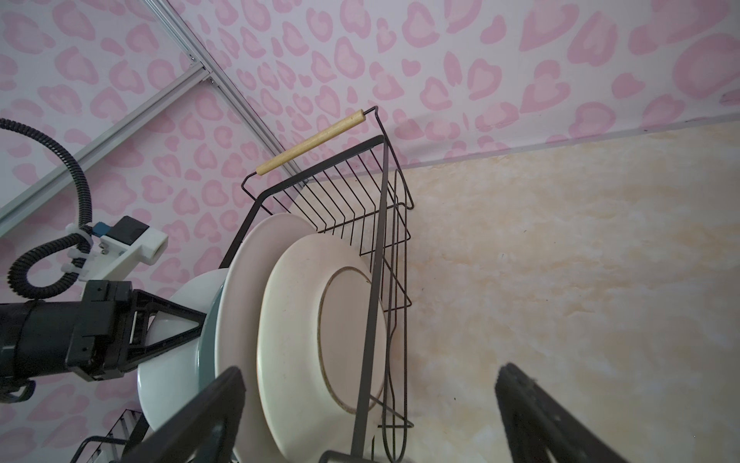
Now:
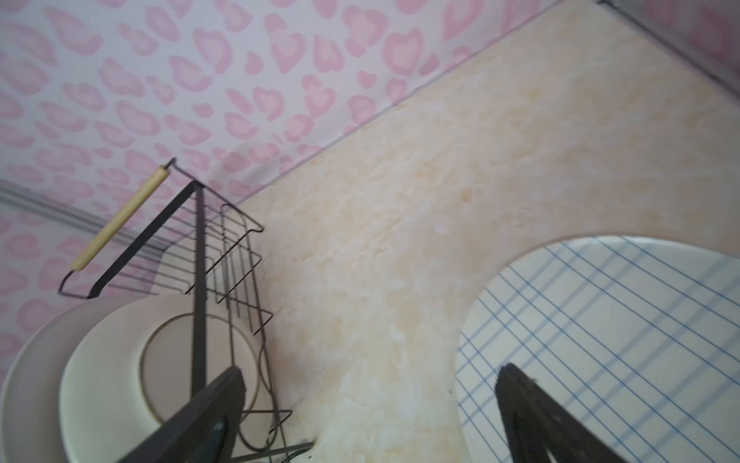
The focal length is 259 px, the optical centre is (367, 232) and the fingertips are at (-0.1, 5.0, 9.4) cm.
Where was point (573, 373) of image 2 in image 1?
out of view
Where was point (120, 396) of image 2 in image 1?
[302, 328]
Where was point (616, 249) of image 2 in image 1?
out of view
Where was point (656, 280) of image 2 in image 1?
out of view
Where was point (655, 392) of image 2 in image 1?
out of view
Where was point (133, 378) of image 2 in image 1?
[314, 316]
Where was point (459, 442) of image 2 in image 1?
out of view
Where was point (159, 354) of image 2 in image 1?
[333, 299]
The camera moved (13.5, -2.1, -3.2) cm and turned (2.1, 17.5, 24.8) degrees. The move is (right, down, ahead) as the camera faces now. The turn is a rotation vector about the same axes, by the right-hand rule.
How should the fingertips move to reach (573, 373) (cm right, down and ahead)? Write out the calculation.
Match in image 1: out of view, so can't triangulate
Depth ≈ 21.6 cm
Right of the camera ≈ 17.2 cm
Down from the camera ≈ 11.0 cm
From the fingertips = (right, down, depth) − fingertips = (17.2, 11.0, 21.6) − (-0.1, 5.0, 9.4) = (17.3, 6.0, 12.2) cm
Between the fingers? no
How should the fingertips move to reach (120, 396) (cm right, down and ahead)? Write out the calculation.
Match in image 1: (302, 328)
Lens distortion: small
With the camera's turn undone = (302, 328) rotated by (-2.1, -17.5, -24.8) degrees = (267, 389)
Disparity in x = 267 − 120 = 147 px
Pixels from centre = 267 − 367 = -100 px
Depth = (focal length × move right − pixels from centre × move ahead) / disparity = (259 × 13.5 − (-100) × (-3.2)) / 147 = (3496.5 − 320) / 147 = 3176.5 / 147 = 21.6 cm
Right of the camera ≈ -20.7 cm
Down from the camera ≈ 12.8 cm
From the fingertips = (right, down, depth) − fingertips = (-20.7, 12.8, 21.6) − (-0.1, 5.0, 9.4) = (-20.6, 7.8, 12.2) cm
Between the fingers? no
